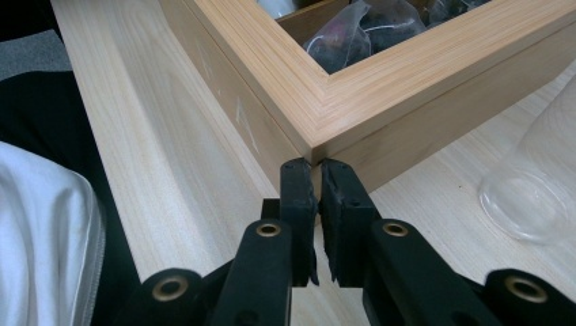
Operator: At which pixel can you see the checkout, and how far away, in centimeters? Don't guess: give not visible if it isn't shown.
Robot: not visible
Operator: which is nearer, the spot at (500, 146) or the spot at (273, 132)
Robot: the spot at (273, 132)
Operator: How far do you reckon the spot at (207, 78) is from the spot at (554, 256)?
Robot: 23.8 cm
